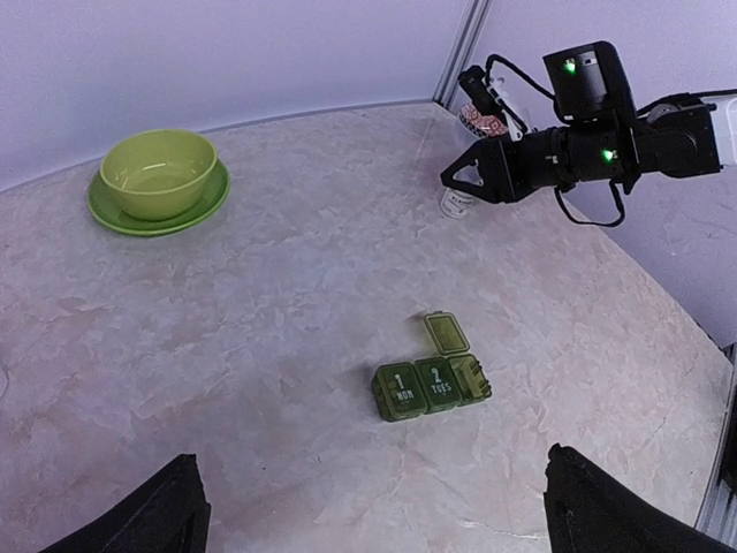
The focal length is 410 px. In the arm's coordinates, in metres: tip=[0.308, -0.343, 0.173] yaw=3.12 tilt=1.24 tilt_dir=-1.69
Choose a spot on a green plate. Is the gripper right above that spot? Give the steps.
Green plate: at (106, 212)
Spot straight below the gripper: (303, 545)
Offset right in the image ≈ -0.214 m
Offset up in the image ≈ 0.242 m
Image right, in the arm's axes = (cos(yaw), sin(yaw)) = (cos(3.12), sin(3.12)) = (-1.000, 0.022)
Image up, in the arm's axes = (-sin(yaw), cos(yaw)) = (-0.022, -1.000)
Move = offset right × image right + offset up × image up = -0.214 × (-1.000, 0.022) + 0.242 × (-0.022, -1.000) = (0.209, -0.247) m
Target = tip + move = (0.308, -0.343) + (0.209, -0.247) = (0.517, -0.590) m
Length of the move = √(0.209² + (-0.247)²) = 0.324 m
Lined up (within 0.02 m)? 0.324 ≥ 0.02, so no
